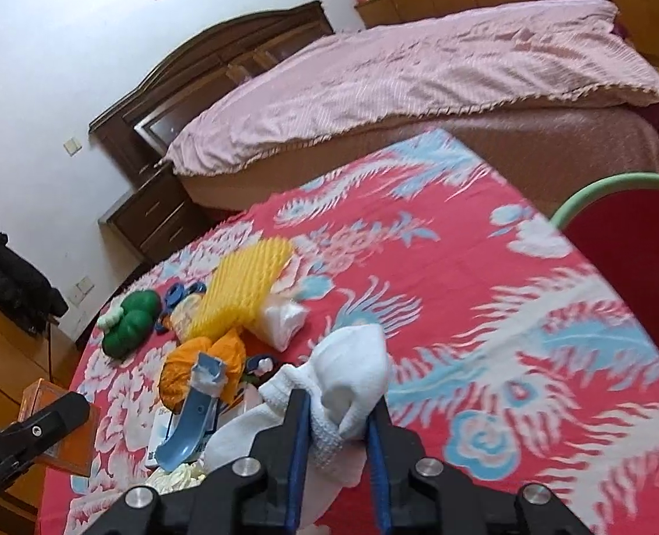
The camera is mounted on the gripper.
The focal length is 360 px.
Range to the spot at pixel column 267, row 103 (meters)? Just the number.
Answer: 1.533
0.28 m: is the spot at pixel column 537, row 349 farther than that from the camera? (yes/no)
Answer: no
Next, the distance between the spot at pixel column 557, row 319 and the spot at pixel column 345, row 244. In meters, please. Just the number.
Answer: 0.182
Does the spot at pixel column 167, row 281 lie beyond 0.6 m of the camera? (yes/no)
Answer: no
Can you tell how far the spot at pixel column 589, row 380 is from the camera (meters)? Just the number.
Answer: 0.130
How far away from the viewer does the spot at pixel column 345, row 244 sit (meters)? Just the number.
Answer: 0.302
